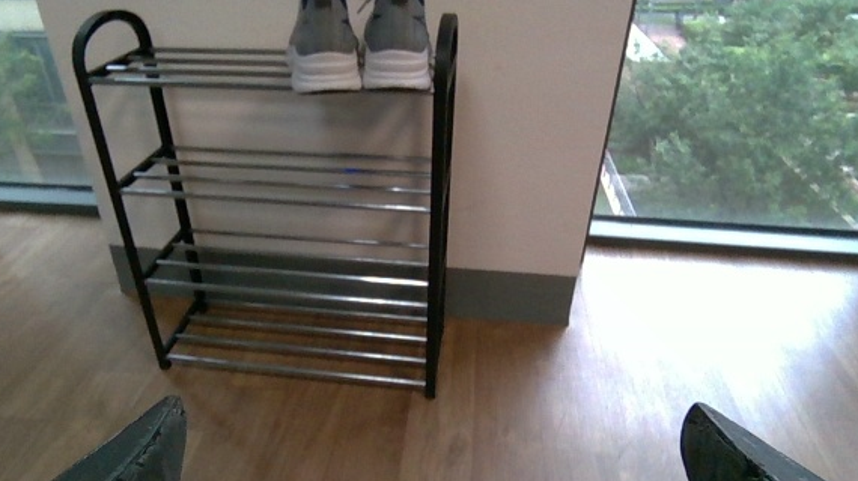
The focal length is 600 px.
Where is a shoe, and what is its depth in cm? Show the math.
Pixel: (322, 44)
Endpoints: (291, 37), (352, 33)
Span in pixels = sqrt((352 - 291)^2 + (37 - 33)^2) = 61 px
Real span ≈ 7.3 cm
Distance from the camera = focal length * real span / span in pixels = 600 * 7.3 / 61 = 71.8 cm
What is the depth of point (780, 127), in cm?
121.1
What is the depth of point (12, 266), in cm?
124.9
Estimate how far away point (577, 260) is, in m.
1.014
